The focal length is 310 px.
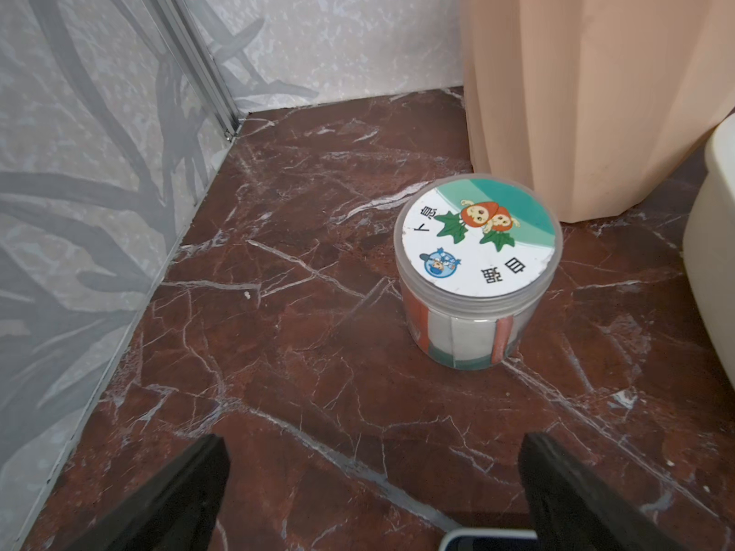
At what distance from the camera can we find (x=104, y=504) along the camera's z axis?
0.202m

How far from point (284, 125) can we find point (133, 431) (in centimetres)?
35.9

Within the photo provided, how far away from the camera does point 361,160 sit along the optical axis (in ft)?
1.136

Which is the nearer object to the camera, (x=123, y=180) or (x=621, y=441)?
(x=621, y=441)

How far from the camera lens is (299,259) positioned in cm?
28.4

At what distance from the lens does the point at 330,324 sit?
0.794 feet

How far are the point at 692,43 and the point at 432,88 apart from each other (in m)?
0.321

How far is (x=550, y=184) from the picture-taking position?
0.219m

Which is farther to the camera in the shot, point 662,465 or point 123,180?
point 123,180

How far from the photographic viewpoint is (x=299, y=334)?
243 millimetres

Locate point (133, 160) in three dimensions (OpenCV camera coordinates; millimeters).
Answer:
(-261, -120, 349)

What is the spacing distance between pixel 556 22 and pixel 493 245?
10.4cm

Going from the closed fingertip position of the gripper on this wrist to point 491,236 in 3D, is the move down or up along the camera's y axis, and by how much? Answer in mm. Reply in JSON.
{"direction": "up", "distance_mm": 68}

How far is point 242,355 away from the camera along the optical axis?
0.795 ft

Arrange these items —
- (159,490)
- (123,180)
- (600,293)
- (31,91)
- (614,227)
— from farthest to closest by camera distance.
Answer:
1. (123,180)
2. (31,91)
3. (614,227)
4. (600,293)
5. (159,490)

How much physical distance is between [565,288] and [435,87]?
1.044 ft

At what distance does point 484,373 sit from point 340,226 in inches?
6.91

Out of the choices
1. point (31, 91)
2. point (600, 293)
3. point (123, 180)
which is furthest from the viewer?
point (123, 180)

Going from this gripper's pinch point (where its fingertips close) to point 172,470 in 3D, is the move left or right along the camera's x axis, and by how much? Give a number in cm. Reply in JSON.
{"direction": "left", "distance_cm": 4.9}

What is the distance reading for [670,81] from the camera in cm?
14.6

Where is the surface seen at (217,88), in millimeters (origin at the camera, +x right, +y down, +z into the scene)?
(-212, -249, 440)

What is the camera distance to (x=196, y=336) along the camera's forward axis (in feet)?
0.851

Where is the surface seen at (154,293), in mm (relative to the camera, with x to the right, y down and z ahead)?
(-201, 15, 294)

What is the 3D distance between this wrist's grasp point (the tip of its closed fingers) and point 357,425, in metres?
0.113

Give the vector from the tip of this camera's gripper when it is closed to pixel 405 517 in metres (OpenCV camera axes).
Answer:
(0.019, 0.075, 0.075)

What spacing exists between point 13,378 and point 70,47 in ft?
0.915

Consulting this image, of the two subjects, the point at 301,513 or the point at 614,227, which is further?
the point at 614,227
